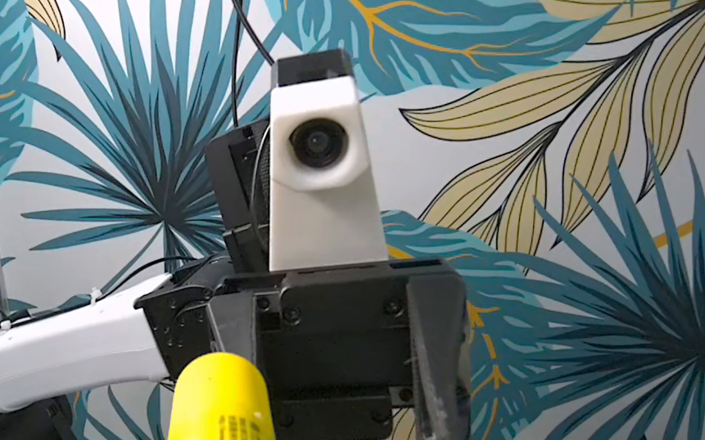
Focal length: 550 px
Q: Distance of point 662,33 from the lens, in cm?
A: 70.5
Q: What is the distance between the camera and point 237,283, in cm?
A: 23.4
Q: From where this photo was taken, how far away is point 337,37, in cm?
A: 64.5
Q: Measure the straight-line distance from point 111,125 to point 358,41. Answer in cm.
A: 30.1
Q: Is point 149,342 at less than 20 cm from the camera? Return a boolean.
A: false
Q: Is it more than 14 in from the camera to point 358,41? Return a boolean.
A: true
